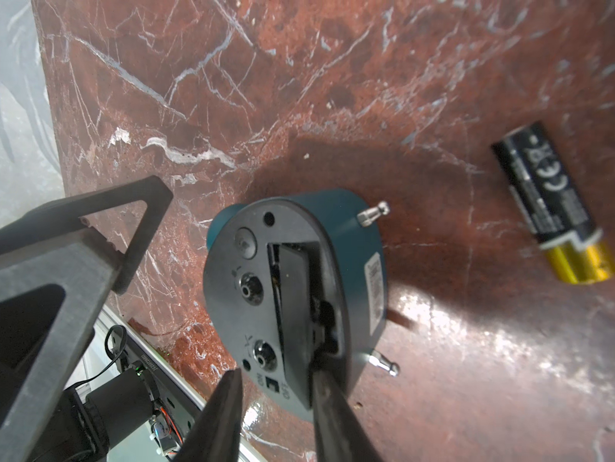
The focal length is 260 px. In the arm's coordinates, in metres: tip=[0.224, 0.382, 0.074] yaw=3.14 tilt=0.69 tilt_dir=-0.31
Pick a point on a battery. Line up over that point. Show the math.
Battery: at (553, 207)
Going straight down, the gripper lands at: (287, 369)
Error right in the image ≈ 0.067 m
Error up in the image ≈ 0.060 m
Image right, in the arm's axes = (cos(yaw), sin(yaw)) = (cos(3.14), sin(3.14)) = (-1.000, 0.002)
Image up, in the arm's axes = (-sin(yaw), cos(yaw)) = (-0.002, -1.000)
Move = error right · image right + error up · image up = 0.067 · (-1.000, 0.002) + 0.060 · (-0.002, -1.000) = (-0.067, -0.060) m
Goal = tip + move = (0.224, 0.382) + (-0.067, -0.060) = (0.157, 0.322) m
Distance to move = √((-0.067)² + (-0.060)²) = 0.090 m
Lined up already (within 0.02 m)? 0.090 ≥ 0.02, so no
